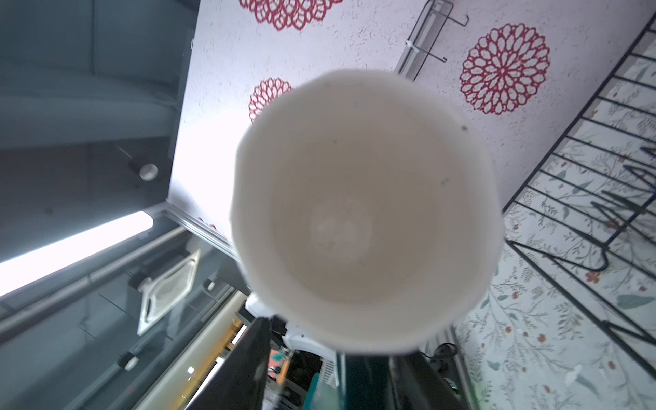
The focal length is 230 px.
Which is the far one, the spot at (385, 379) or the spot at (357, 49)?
the spot at (357, 49)
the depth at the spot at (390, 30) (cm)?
53.9 centimetres
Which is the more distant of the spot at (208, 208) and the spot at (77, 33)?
the spot at (77, 33)
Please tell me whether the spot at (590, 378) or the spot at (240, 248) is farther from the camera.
the spot at (590, 378)
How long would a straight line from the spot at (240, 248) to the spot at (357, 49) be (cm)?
62.7 centimetres
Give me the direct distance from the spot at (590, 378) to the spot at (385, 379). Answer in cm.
35.7 centimetres
